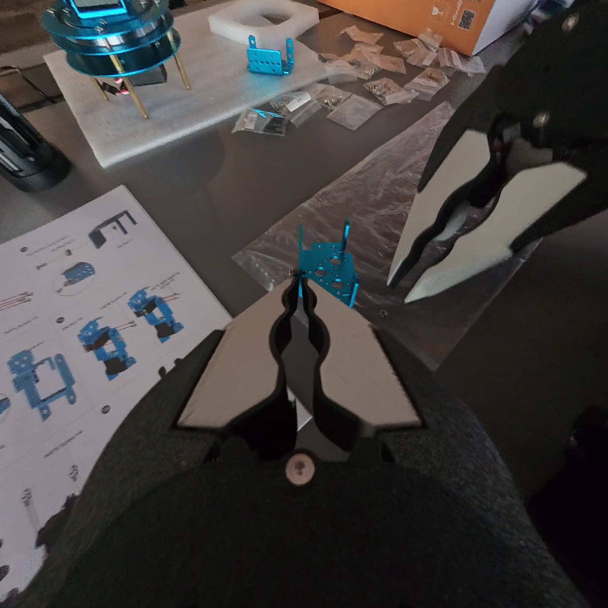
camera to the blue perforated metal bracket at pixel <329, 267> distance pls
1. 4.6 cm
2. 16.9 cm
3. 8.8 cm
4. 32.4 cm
2
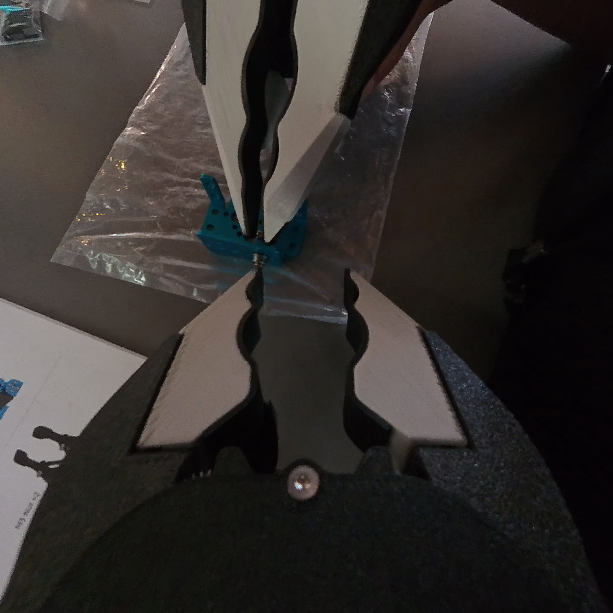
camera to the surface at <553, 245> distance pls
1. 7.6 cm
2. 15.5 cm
2
